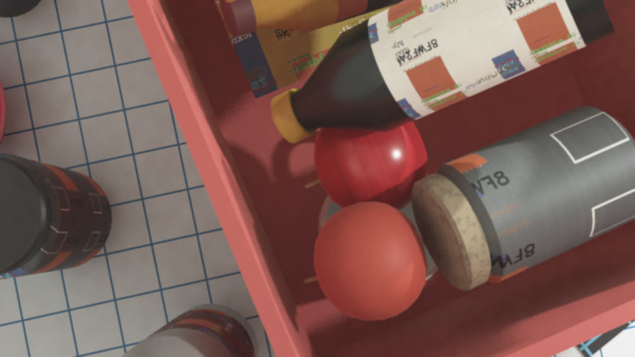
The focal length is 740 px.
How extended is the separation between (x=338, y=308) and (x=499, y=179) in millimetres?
116

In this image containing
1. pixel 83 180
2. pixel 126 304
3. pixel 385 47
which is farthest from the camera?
pixel 126 304

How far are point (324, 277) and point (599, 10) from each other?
0.197 meters

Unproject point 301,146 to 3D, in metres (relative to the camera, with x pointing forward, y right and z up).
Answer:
(0.593, -0.013, 0.026)

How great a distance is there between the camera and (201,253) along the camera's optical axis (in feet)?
1.938

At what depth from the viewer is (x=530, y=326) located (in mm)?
406

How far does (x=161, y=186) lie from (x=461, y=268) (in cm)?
27.9

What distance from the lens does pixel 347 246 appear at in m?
0.401

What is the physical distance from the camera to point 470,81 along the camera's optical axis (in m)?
0.380

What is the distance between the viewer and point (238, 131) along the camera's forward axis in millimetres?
593

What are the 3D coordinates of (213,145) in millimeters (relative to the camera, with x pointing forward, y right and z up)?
(420, -59, 19)

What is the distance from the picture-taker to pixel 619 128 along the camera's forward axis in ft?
1.367

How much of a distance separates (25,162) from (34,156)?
141mm

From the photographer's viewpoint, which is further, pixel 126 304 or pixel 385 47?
pixel 126 304

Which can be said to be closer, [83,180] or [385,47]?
[385,47]

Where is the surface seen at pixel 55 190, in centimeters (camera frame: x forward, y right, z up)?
(46.2, -16.4, -0.7)

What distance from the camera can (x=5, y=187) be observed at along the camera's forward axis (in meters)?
0.441

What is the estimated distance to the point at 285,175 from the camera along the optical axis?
1.940 ft

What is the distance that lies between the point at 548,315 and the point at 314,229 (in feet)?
0.729

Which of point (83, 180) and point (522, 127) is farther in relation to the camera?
point (522, 127)

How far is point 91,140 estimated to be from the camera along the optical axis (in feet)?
1.953

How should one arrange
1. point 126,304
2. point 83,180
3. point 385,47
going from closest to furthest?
point 385,47 → point 83,180 → point 126,304

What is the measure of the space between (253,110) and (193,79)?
98 millimetres
